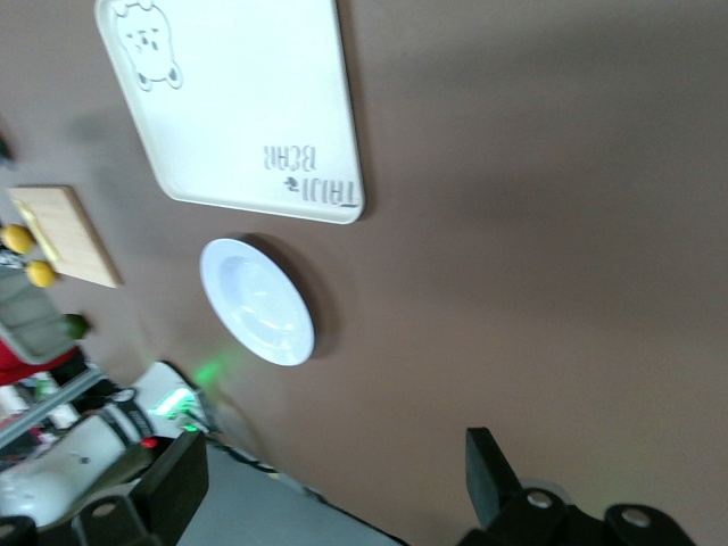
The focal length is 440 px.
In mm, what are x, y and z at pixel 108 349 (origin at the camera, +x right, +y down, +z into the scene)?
(-800, 232, 1354)

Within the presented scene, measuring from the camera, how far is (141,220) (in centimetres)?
79.8

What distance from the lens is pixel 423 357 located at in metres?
0.551

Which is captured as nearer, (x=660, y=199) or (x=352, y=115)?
(x=660, y=199)

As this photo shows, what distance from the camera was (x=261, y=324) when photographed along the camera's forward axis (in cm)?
70.6

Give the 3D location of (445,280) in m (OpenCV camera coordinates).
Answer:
(0.084, 0.006, 0.472)

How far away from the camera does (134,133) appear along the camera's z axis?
0.669 m

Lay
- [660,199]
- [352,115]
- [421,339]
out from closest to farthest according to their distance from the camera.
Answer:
[660,199] < [352,115] < [421,339]

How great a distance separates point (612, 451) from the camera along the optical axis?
0.457 meters

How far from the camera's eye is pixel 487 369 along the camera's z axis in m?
0.500

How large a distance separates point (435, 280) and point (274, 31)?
0.301 meters

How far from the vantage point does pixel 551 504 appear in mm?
101

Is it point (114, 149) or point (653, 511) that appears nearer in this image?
point (653, 511)

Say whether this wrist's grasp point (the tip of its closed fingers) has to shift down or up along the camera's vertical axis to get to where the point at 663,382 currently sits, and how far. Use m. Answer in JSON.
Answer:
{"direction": "down", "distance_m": 0.036}

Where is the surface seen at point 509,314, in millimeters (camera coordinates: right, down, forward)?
(145, 40, 447)

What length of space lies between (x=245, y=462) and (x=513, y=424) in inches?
30.61

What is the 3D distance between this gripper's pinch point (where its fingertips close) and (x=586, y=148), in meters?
0.289

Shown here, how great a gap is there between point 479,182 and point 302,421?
615mm

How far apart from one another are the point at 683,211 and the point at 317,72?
13.18 inches

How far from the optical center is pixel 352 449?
2.557ft

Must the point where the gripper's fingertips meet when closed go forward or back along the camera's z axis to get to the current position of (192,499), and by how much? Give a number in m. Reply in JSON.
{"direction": "back", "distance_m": 0.026}

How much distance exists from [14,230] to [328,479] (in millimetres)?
1049

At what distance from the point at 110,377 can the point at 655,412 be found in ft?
5.334

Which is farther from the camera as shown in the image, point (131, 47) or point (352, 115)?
point (131, 47)

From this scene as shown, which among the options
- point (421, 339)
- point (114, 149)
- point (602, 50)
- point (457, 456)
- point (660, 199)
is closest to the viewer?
point (602, 50)

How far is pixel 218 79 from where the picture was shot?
507mm

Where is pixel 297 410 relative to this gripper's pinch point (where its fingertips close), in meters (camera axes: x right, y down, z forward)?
(-0.119, 0.193, 0.658)
